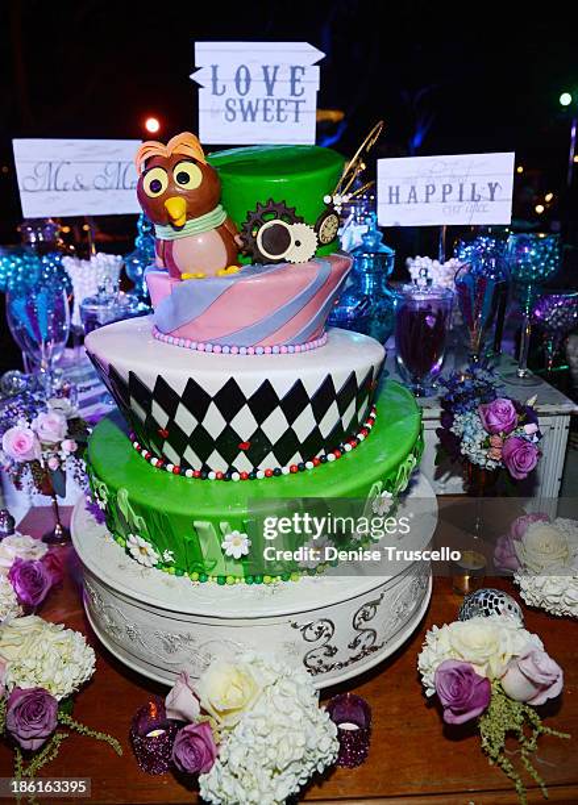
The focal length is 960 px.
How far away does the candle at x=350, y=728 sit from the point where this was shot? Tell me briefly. The candle at x=350, y=728 lies at roughly 1166 mm from the camera.
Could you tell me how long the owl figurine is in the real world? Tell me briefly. Taking its longest dimension, the owl figurine measures about 164 mm.
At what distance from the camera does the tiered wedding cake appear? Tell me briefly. The camera is separated from the tiered wedding cake by 1123 mm.
